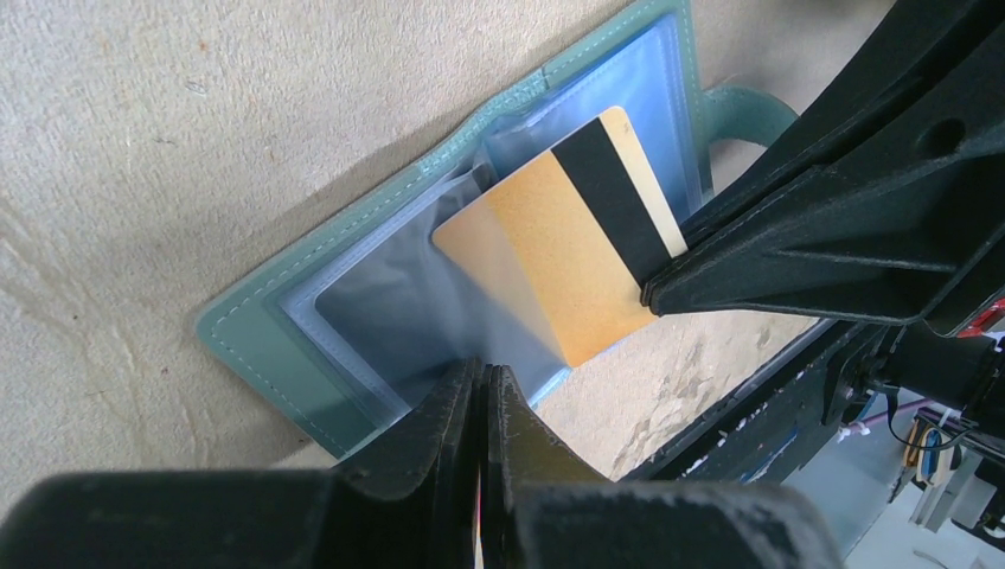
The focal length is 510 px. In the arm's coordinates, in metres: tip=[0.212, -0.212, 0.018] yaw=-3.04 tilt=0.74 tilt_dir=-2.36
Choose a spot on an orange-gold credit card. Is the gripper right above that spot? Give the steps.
Orange-gold credit card: pixel (567, 236)
Where the gripper would land: (462, 353)
Offset right in the image: about 0.021 m
Offset up in the image: about 0.039 m
Image right, in the arm's axes = (cos(yaw), sin(yaw)) = (cos(-3.04), sin(-3.04)) = (-0.995, -0.101)
Image up, in the arm's axes = (-sin(yaw), cos(yaw)) = (0.101, -0.995)
Move = offset right * image right + offset up * image up = 0.021 * (-0.995, -0.101) + 0.039 * (0.101, -0.995) = (-0.017, -0.041) m
Target = tip + move = (0.212, -0.212) + (-0.017, -0.041) = (0.195, -0.253) m
Length of the move = sqrt((-0.017)^2 + (-0.041)^2) = 0.044 m
Lined up (within 0.02 m)? 0.044 >= 0.02, so no
